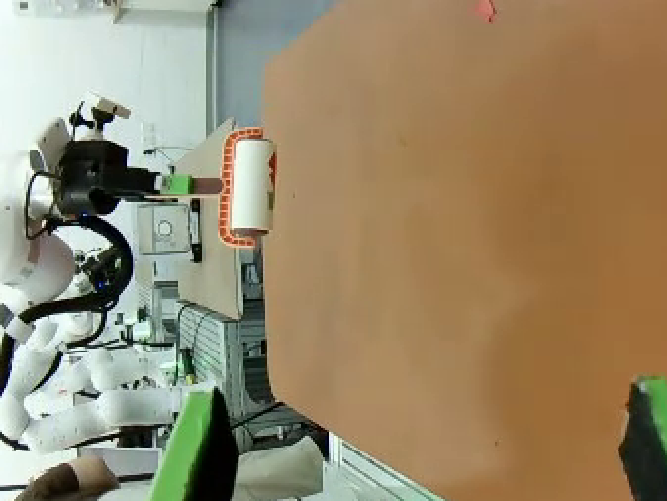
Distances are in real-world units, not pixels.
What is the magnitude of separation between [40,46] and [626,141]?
4204 millimetres

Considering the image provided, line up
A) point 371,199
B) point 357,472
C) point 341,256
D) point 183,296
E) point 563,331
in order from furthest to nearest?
point 183,296
point 357,472
point 341,256
point 371,199
point 563,331

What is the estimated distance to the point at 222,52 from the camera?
4922 millimetres

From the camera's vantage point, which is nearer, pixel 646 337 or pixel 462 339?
pixel 646 337

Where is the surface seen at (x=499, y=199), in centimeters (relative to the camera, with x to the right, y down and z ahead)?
(14.0, -4.4, 59.5)

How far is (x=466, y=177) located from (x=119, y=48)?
397.2 centimetres

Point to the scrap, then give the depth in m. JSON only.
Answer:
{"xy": [485, 4], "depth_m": 0.608}

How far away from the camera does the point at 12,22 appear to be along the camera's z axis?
3907 mm

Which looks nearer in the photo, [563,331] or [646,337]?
[646,337]

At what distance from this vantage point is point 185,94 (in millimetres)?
4331

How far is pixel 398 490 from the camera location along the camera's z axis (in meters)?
0.976

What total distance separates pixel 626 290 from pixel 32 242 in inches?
28.17

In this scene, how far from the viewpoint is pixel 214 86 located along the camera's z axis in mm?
4531

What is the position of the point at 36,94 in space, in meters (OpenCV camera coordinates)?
(-1.793, -0.903, 3.973)

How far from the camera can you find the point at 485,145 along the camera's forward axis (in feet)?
2.021

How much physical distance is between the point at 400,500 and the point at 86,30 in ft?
12.744

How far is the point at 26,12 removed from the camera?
3941 mm

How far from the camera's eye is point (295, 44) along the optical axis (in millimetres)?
1130
